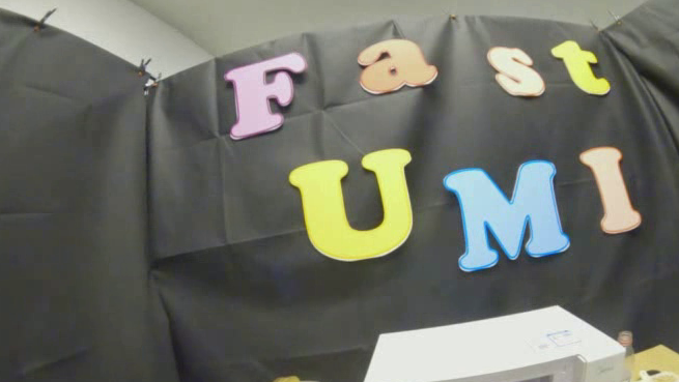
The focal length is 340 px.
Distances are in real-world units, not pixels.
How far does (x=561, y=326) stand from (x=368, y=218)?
1.957 ft

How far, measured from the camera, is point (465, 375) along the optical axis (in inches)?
15.61

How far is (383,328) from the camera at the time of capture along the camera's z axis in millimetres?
817

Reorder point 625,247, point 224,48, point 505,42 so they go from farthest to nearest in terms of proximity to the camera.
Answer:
1. point 224,48
2. point 505,42
3. point 625,247

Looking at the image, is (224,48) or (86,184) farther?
(224,48)

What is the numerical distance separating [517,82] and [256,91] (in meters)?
0.902

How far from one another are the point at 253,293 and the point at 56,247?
22.94 inches

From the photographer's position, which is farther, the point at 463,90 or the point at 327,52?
the point at 327,52

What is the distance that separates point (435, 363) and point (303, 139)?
0.807 meters

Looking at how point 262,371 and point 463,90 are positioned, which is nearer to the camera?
point 262,371

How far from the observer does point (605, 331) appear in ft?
2.301

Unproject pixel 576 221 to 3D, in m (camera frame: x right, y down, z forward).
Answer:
(0.730, 0.061, 0.834)

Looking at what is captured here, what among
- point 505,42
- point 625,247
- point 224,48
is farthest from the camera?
point 224,48

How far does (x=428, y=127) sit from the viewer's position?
3.232 feet

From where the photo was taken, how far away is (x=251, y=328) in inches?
32.83

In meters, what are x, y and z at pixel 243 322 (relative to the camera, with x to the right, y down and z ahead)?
(-0.278, 0.413, 0.840)

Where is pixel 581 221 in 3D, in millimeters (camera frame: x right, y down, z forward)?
(746, 59, 831)

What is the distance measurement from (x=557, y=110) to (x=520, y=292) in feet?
2.338

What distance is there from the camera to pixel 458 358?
46.7cm

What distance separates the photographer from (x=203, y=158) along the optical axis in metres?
1.029

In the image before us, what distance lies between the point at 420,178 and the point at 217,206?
1.998ft

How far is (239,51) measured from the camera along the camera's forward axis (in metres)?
1.202

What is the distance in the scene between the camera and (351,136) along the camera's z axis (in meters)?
1.013
